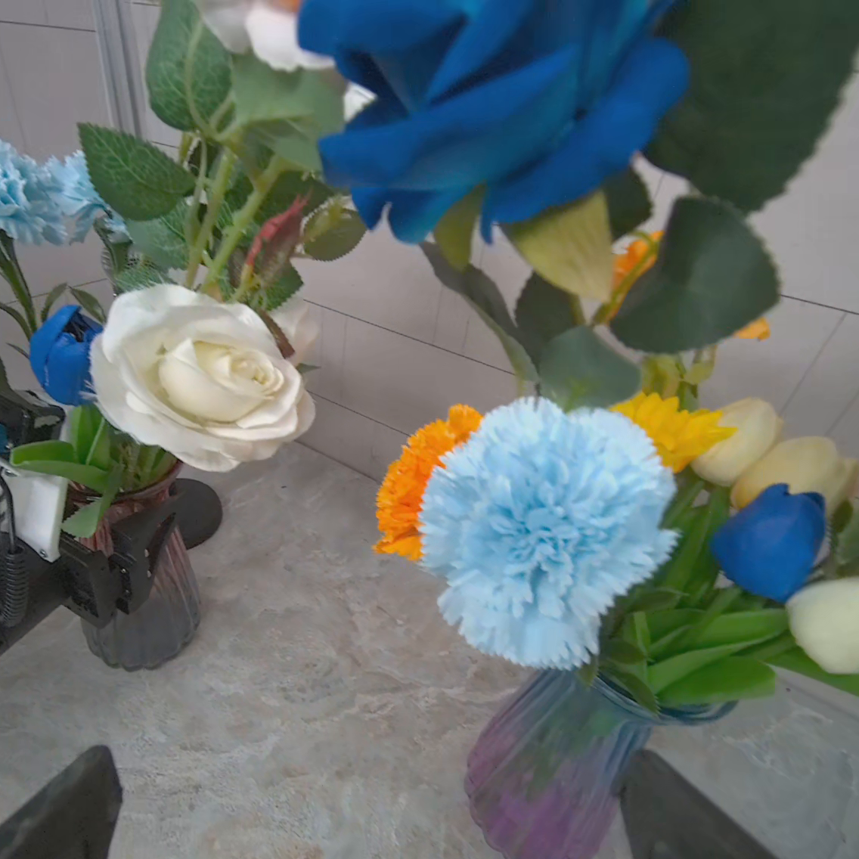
- How much distance lies between the small dark blue tulip bud at pixel 62,355 and the single light blue carnation at pixel 541,527, point to point? Give it in metres.
- about 0.200m
- Is the breadth of the single light blue carnation at pixel 541,527 smaller than 0.04m? Write 1 for yes and 0 for no.
- 0
- farther from camera: the marbled stone worktop at pixel 290,708 or the small dark blue tulip bud at pixel 62,355?
- the marbled stone worktop
